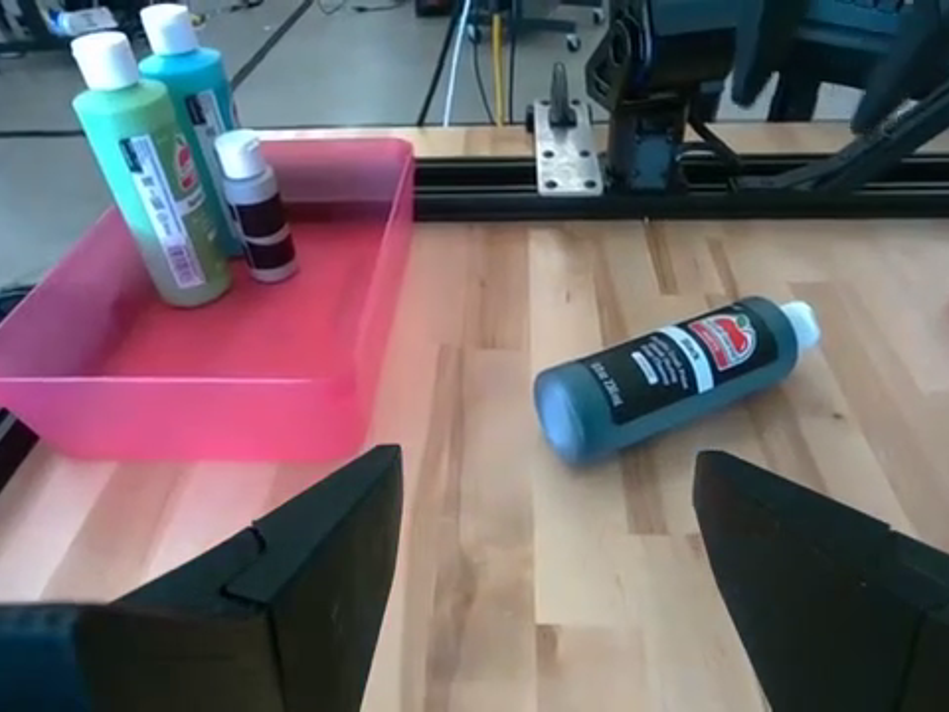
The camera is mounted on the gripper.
Query: Operator question: is the cap at (101, 48) on the right of the gripper?
(A) Yes
(B) No
Result: (B)
Query: How much lateral travel brings the tool tip in line with the pink tray at (93, 358)?
(A) left: 0.248 metres
(B) right: 0.248 metres
Result: (A)
Query: How far forward must the end effector still travel before its fingertips draw level with the cap at (101, 48)?
(A) 0.072 metres
(B) 0.273 metres
(C) 0.140 metres
(D) 0.531 metres
Result: (B)
